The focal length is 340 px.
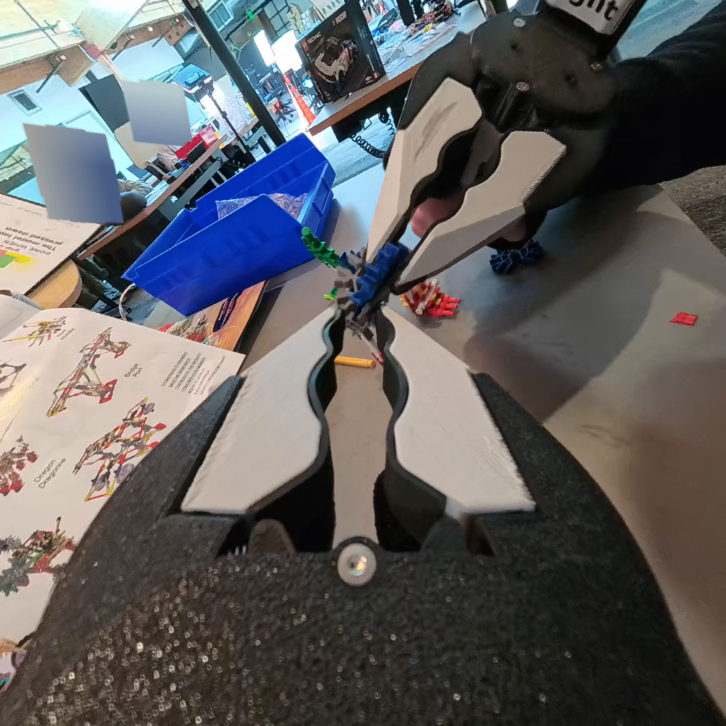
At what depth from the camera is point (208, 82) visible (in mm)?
2463

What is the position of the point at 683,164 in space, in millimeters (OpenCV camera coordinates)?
(212, -132, 220)

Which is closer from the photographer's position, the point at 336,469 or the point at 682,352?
the point at 682,352

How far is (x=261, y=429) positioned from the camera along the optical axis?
0.261ft

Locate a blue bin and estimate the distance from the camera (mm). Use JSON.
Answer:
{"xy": [229, 236], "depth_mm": 429}

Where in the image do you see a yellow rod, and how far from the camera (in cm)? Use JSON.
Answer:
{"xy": [354, 362], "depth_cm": 28.3}

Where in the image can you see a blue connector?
[515, 256]

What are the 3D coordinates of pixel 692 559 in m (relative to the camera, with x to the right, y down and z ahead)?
(0.122, 0.073, 0.132)

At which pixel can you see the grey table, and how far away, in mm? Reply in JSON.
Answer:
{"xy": [575, 357], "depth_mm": 199}

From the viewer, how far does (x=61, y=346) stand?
0.198m

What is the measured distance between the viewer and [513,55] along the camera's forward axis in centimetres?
15.4

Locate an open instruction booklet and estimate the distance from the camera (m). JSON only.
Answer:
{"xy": [65, 400], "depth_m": 0.182}

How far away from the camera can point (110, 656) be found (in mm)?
45

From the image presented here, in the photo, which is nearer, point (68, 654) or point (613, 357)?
point (68, 654)

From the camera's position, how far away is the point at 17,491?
0.156 m

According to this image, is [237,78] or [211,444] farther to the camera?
[237,78]

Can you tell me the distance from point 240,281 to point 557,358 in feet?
1.409

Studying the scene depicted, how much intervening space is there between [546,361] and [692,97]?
18.1cm

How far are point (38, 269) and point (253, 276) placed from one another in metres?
0.247

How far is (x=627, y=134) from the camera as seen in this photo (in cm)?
21.1

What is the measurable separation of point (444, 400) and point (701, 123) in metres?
0.272

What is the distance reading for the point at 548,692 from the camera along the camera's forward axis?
0.042 meters
